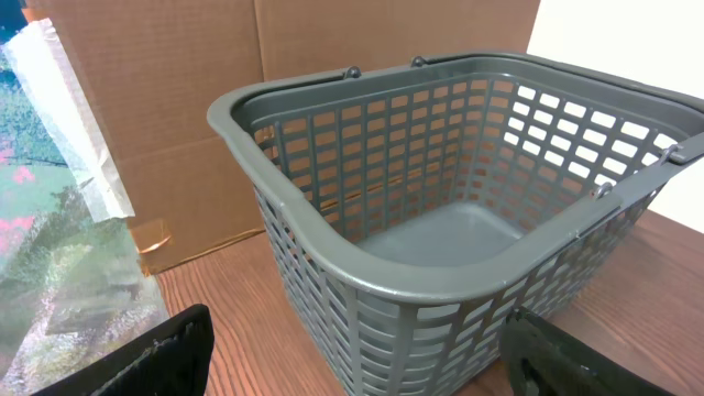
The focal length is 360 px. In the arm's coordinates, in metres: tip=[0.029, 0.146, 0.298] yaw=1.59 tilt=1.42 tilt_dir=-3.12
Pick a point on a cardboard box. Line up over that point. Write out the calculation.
Cardboard box: pixel (162, 54)
Spot straight below the gripper: below the picture
Offset right in the picture ≈ -0.210 m
Offset up in the picture ≈ 0.345 m
Picture right, in the arm's axes = (cos(yaw), sin(yaw)) = (cos(1.59), sin(1.59)) = (-0.019, 1.000)
Picture up, in the arm's axes = (-sin(yaw), cos(yaw)) = (-1.000, -0.019)
Move = offset right × picture right + offset up × picture up = -0.210 × (-0.019, 1.000) + 0.345 × (-1.000, -0.019) = (-0.341, -0.217) m
Target = tip + move = (0.029, 0.146) + (-0.341, -0.217) = (-0.312, -0.071) m
Distance to move = √((-0.341)² + (-0.217)²) = 0.404 m
Lined up before moving (within 0.02 m)? 0.404 ≥ 0.02, so no
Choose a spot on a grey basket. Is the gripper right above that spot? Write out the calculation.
Grey basket: pixel (426, 165)
Spot straight below the gripper: below the picture
Offset right in the picture ≈ 0.109 m
Offset up in the picture ≈ 0.400 m
Picture right, in the arm's axes = (cos(yaw), sin(yaw)) = (cos(1.59), sin(1.59)) = (-0.019, 1.000)
Picture up, in the arm's axes = (-sin(yaw), cos(yaw)) = (-1.000, -0.019)
Move = offset right × picture right + offset up × picture up = 0.109 × (-0.019, 1.000) + 0.400 × (-1.000, -0.019) = (-0.402, 0.101) m
Target = tip + move = (0.029, 0.146) + (-0.402, 0.101) = (-0.373, 0.247) m
Distance to move = √((-0.402)² + 0.101²) = 0.414 m
Lined up (within 0.02 m)? 0.414 ≥ 0.02, so no
